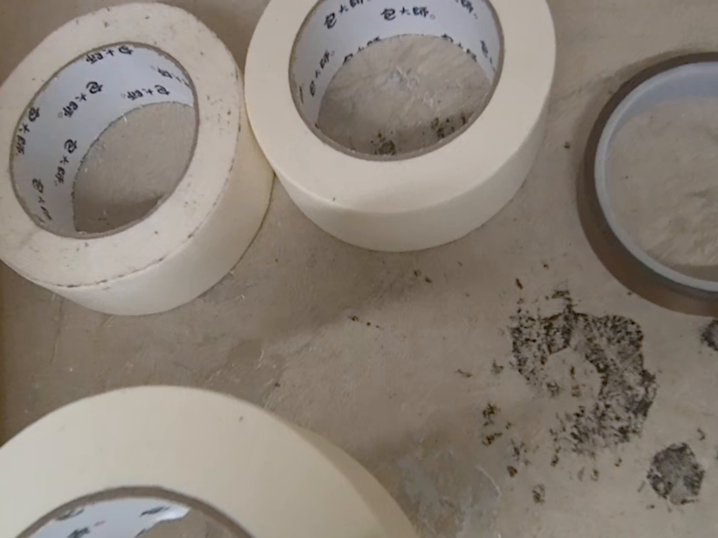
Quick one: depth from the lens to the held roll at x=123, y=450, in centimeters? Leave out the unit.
10.9
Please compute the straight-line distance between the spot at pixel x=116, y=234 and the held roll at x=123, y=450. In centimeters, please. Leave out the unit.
12.8
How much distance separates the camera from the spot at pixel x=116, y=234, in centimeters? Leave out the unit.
22.1
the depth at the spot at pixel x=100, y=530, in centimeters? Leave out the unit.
11.8
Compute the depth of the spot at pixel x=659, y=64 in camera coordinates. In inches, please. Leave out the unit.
9.0
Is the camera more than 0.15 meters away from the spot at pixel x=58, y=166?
Yes.
